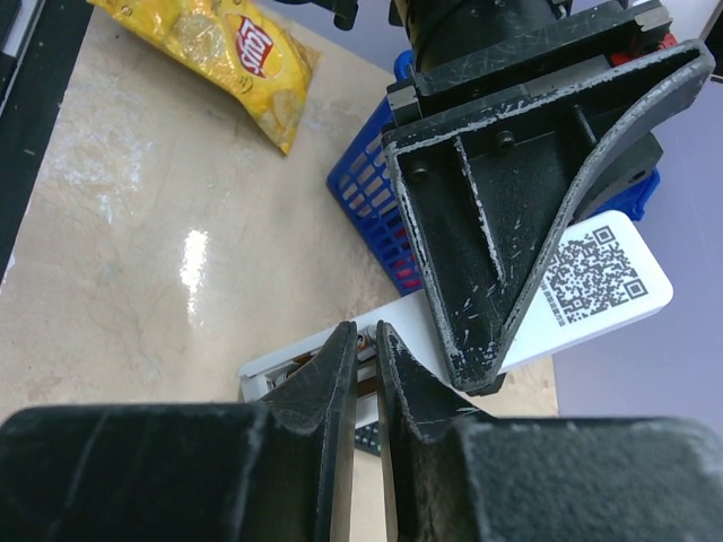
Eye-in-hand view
1. The yellow chip bag near (227,51) is how far from the camera, in meters? A rough figure will do. Answer in JSON.
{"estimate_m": 0.46}
